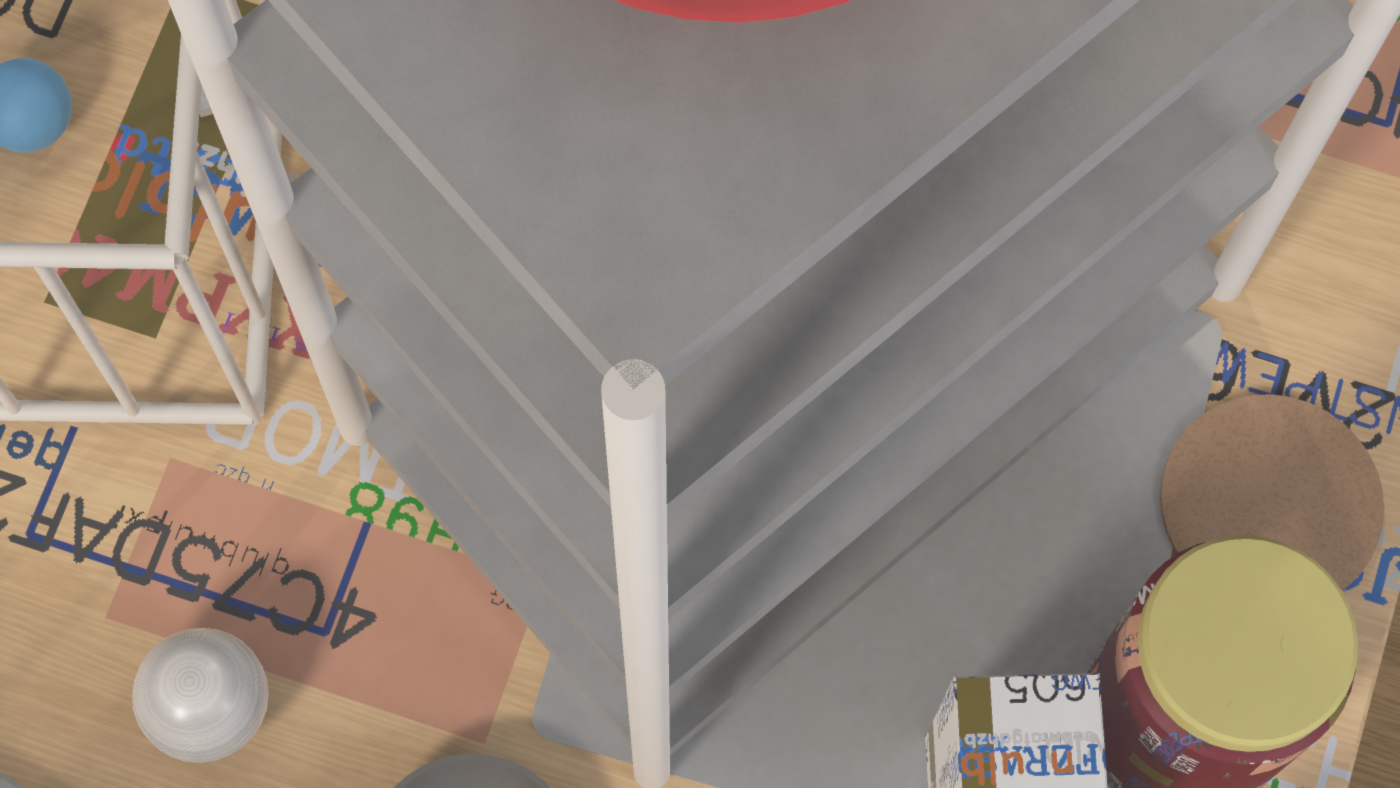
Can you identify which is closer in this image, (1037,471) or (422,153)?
(422,153)

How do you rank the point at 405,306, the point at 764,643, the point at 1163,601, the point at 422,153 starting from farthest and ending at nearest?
1. the point at 764,643
2. the point at 1163,601
3. the point at 405,306
4. the point at 422,153

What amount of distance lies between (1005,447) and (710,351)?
0.423 meters

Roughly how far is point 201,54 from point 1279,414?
583 mm

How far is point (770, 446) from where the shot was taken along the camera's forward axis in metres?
0.947

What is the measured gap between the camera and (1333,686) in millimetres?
1049

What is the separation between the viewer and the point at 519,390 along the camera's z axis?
81.6cm

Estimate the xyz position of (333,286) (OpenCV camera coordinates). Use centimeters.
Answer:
(-16.7, -4.9, 125.9)

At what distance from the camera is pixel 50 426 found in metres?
1.238

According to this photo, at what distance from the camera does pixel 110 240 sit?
126.5cm

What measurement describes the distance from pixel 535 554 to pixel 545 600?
0.131 metres

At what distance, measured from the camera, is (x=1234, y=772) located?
1078 mm

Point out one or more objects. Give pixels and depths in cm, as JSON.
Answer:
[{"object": "jar", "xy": [1225, 667], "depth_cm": 105.1}]

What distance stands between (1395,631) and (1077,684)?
918 mm

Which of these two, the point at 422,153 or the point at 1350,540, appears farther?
the point at 1350,540

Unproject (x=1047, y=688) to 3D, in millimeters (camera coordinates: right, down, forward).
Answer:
(135, 114, 1073)

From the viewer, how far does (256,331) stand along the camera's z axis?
124.1cm

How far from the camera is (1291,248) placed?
126.8cm
